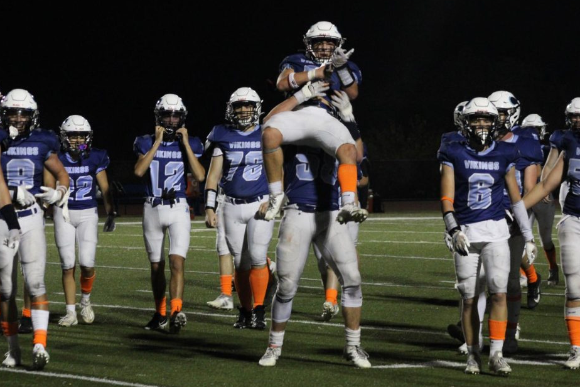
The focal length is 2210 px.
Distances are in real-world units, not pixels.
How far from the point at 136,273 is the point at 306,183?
1278 centimetres

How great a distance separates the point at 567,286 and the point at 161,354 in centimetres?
284

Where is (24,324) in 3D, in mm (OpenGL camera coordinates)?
(-2131, -1049, -17683)

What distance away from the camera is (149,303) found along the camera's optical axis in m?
21.1

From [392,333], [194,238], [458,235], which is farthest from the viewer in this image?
[194,238]

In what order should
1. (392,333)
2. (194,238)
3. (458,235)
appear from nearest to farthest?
(458,235), (392,333), (194,238)

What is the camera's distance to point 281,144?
13.8m

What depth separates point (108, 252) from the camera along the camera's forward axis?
3243 centimetres

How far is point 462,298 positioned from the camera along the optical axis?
46.0 ft

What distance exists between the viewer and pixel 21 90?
15.4m

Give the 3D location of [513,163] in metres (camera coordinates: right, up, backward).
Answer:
(1.43, 0.19, -14.17)

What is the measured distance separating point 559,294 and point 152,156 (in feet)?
19.7

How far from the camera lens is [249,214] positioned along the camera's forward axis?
18359 millimetres

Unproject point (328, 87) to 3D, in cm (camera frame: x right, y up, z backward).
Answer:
(24, 67, -1389)

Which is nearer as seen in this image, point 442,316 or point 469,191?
point 469,191

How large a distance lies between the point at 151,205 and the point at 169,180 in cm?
27

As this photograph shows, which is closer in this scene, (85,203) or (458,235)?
(458,235)

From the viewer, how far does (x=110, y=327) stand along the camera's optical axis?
18.0 m

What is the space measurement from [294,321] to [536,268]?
1009 centimetres

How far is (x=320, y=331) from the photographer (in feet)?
57.7

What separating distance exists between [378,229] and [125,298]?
70.2 ft

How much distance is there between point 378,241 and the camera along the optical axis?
36998mm
